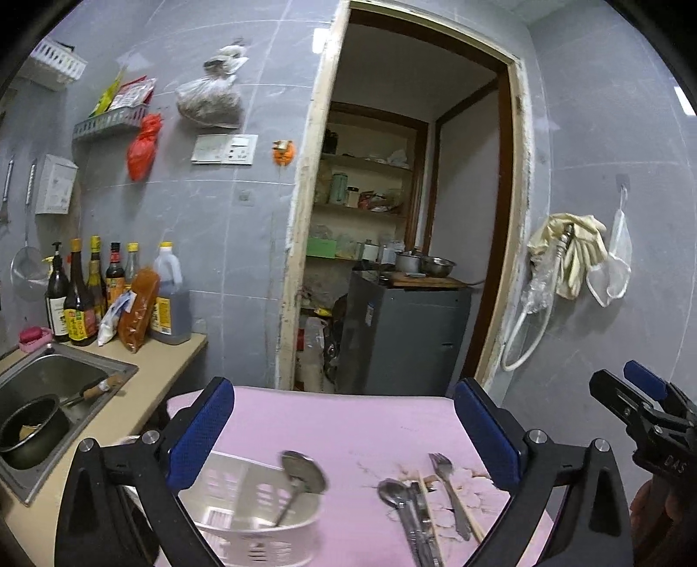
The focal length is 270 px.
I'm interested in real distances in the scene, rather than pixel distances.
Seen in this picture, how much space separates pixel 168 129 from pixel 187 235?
1.107 feet

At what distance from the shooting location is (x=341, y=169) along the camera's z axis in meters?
1.89

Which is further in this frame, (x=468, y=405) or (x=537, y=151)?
(x=537, y=151)

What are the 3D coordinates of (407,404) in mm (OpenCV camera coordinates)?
(123, 196, 489)

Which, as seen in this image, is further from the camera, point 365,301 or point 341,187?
point 341,187

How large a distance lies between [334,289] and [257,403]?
1.69 m

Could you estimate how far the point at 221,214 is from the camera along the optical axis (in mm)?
613

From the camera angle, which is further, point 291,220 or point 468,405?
point 291,220

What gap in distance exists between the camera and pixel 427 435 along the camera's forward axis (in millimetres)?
420

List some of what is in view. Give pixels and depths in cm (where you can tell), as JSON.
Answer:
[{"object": "fork", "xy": [449, 489], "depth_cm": 30.0}, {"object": "basket", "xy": [262, 524]}]

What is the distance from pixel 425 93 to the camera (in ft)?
4.64

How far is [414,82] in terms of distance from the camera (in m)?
1.34

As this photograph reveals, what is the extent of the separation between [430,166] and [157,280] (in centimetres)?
191.5

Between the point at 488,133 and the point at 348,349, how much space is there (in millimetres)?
1470

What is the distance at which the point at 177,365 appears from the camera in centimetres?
49.8

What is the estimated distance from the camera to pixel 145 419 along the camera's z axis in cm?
32.8

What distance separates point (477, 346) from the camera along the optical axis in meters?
0.93

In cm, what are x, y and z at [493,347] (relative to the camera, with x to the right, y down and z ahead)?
(53.5, 15.5, 84.6)
